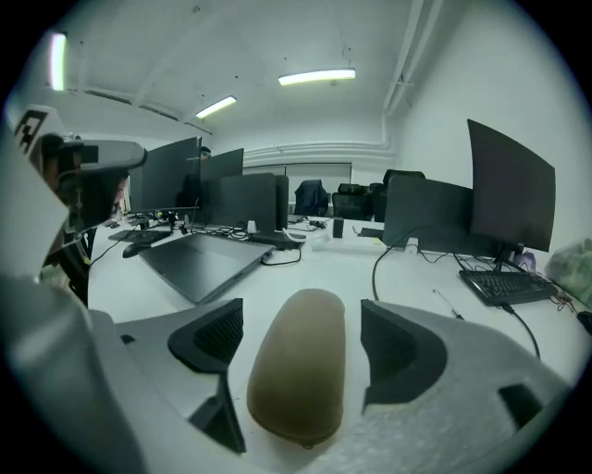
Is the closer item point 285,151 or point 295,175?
point 285,151

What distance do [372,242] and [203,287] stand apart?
479 millimetres

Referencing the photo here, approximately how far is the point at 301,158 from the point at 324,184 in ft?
3.121

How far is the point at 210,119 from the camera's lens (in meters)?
3.583

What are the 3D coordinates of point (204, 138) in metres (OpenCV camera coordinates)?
(-3.182, -3.288, 3.715)

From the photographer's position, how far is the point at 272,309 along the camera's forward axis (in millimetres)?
199

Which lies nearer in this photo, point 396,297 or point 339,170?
point 396,297

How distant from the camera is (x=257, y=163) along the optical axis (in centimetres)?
392.6

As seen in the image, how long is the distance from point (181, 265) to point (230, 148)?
4.886 meters

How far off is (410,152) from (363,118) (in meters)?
1.411

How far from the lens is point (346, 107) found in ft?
8.148

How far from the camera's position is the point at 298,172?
3.679 metres

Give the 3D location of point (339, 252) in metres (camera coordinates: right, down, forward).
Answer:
(0.132, 0.058, 0.430)

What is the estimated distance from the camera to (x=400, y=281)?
0.260 metres

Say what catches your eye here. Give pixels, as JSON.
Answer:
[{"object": "tan case", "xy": [298, 369]}]

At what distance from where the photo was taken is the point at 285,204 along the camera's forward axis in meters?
0.567

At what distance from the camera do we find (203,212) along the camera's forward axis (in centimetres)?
69.1

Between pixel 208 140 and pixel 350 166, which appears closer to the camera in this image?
pixel 350 166
